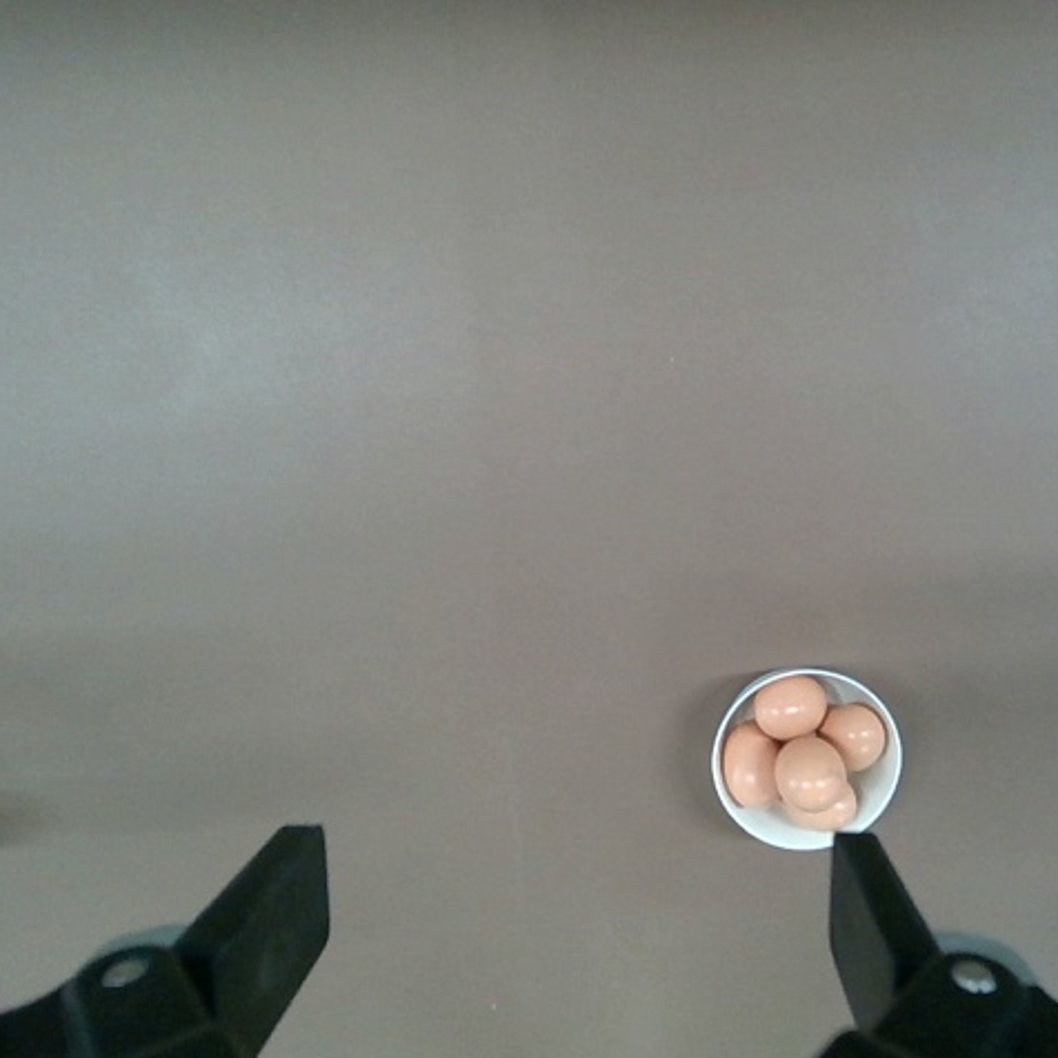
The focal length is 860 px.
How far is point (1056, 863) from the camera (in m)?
0.593
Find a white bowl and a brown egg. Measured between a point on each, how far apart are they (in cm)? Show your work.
White bowl: at (872, 783), depth ≈ 54.6 cm
Brown egg: at (852, 727), depth ≈ 52.9 cm
Offset in the image plane ≈ 4.3 cm
Depth offset = 54.6 - 52.9 = 1.7 cm
Total distance = √(offset in the image plane² + depth offset²) = √(4.3² + 1.7²) = 4.6 cm
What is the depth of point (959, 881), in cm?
59.5
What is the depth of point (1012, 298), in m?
0.539
